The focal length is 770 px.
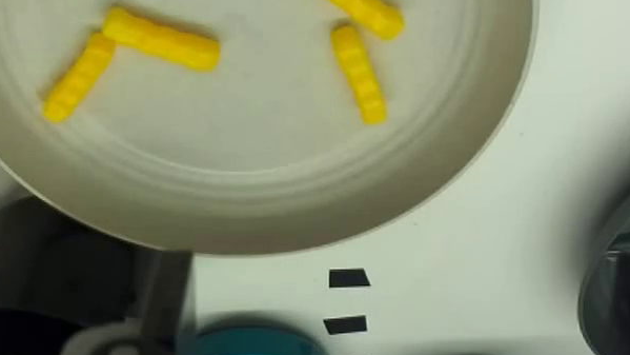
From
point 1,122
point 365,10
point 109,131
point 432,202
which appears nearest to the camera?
point 365,10

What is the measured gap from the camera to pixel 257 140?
1.277ft

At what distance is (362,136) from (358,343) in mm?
197

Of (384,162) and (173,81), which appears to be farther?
(384,162)

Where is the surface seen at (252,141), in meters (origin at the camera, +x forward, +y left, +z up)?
(0.389, 0.032, 0.018)

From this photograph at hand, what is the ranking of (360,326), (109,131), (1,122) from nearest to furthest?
(1,122), (109,131), (360,326)

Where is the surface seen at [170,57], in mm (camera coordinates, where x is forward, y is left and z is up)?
(338, 64, 53)

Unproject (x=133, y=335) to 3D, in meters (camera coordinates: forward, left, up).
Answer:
(0.118, 0.028, -0.025)

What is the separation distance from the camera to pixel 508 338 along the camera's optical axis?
0.535 meters

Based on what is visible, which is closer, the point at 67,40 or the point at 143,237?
the point at 67,40

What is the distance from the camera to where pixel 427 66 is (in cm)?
36.3

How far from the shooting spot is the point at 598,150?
41.4cm

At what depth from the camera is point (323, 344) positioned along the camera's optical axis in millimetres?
533

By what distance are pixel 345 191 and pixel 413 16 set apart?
0.101 metres

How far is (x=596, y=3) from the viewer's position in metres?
0.351

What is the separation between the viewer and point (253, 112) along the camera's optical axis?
1.235 ft

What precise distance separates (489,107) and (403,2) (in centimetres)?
6.2

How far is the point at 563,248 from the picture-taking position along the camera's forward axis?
0.468 metres

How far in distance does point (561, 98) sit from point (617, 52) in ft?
0.108

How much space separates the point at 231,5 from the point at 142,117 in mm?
78

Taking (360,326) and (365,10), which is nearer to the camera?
(365,10)

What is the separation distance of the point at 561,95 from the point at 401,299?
17.6cm

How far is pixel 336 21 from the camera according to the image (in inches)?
13.52
